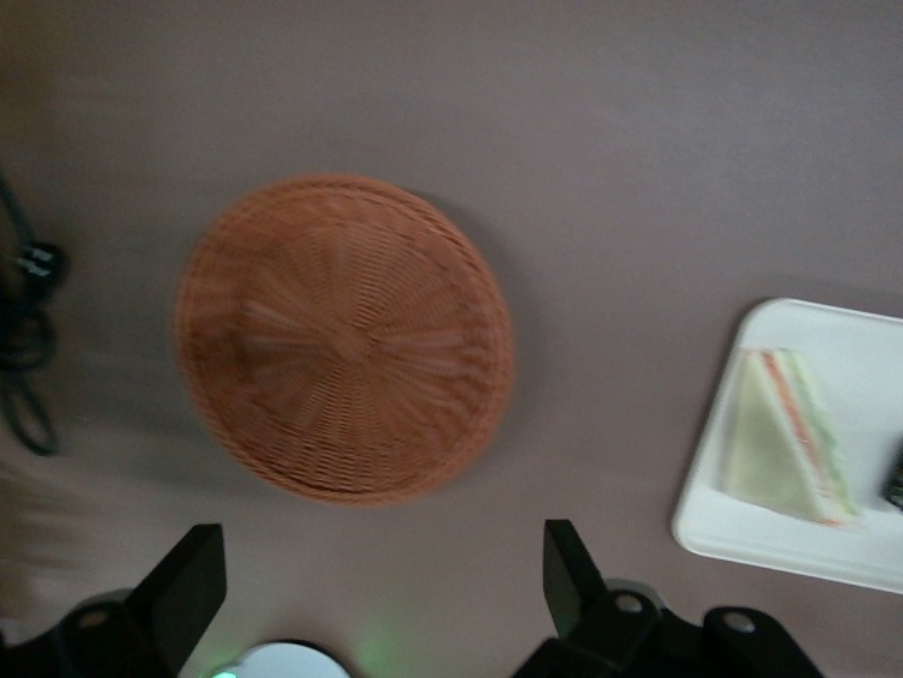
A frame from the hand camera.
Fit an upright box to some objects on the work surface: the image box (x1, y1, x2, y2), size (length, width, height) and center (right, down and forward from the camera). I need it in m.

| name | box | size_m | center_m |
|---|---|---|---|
| brown wicker basket | [176, 175, 512, 504] | [0.280, 0.280, 0.055] | [-0.091, 0.005, 0.490] |

